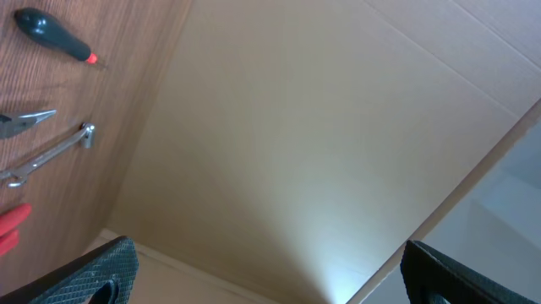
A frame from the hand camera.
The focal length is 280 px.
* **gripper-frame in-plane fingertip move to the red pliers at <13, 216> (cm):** left: 26, down: 10
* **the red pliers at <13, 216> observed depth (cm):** 27
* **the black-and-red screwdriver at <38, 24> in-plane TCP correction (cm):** left: 16, up: 7
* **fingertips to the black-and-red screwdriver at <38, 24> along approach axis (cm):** 13
